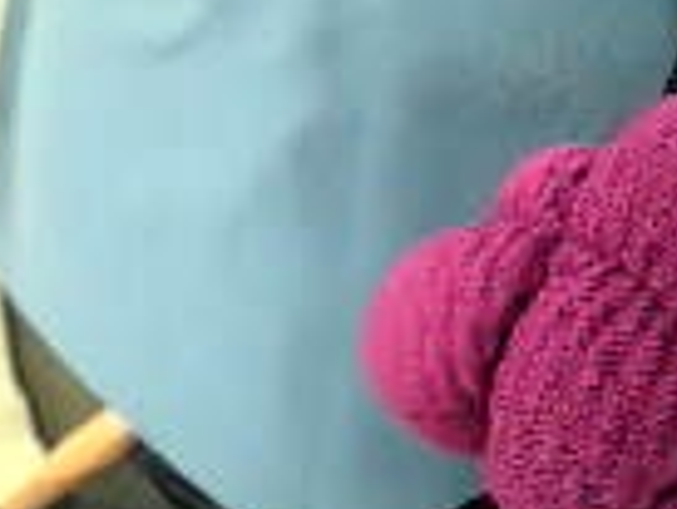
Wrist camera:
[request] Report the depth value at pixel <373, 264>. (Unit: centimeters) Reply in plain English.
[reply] From where the picture was taken, pixel <373, 264> is about 9.5 centimeters away.
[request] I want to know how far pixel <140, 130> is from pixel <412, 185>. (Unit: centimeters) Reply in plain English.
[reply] The direct distance between pixel <140, 130> and pixel <412, 185> works out to 10.9 centimeters.
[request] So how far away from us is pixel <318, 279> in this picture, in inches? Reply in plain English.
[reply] The range from the camera to pixel <318, 279> is 4.0 inches.
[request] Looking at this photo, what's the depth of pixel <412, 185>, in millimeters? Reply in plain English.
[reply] The camera sees pixel <412, 185> at a depth of 86 millimeters.
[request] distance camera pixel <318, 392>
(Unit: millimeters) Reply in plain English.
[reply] The z-distance from the camera to pixel <318, 392> is 108 millimeters.
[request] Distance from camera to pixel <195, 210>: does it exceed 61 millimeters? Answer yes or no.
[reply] yes
